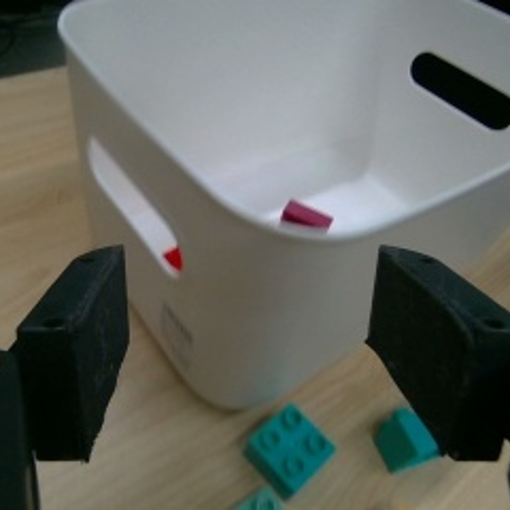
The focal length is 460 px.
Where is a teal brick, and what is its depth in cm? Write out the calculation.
Pixel: (290, 451)
Opposite edges: (263, 475), (314, 423)
Apparent size = sqrt((314 - 263)^2 + (475 - 423)^2) = 73 px
Actual size: about 3.5 cm
Distance from the camera = focal length * actual size / apparent size = 460 * 3.5 / 73 = 22.1 cm
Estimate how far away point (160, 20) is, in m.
0.25
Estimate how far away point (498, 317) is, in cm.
6.9
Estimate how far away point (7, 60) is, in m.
1.70
